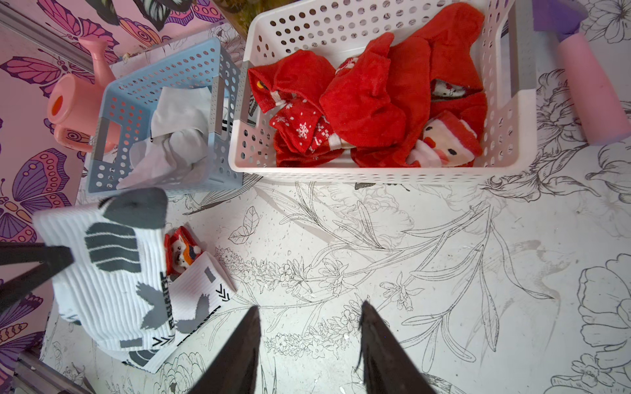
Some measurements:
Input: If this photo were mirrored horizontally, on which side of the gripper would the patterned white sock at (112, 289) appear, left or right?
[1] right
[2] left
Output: 1
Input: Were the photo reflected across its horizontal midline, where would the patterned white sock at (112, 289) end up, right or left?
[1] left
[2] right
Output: 1
